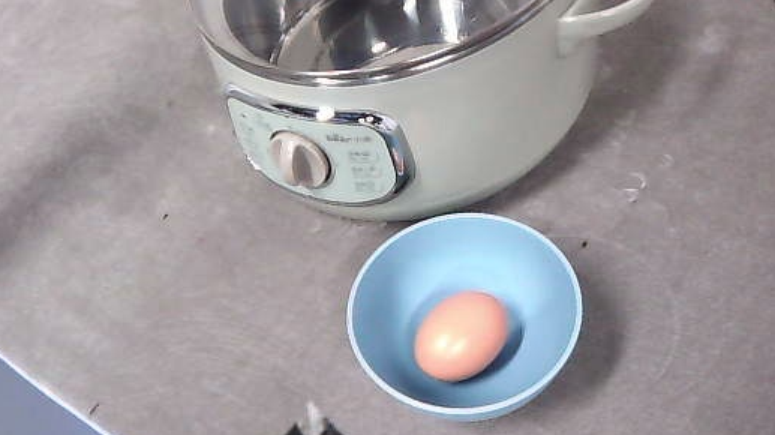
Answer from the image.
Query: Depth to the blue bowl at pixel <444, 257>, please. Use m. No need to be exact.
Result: 0.40 metres
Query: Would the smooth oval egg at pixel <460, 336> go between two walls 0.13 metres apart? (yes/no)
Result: yes
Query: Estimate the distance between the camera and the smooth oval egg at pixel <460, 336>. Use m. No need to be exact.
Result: 0.36 metres
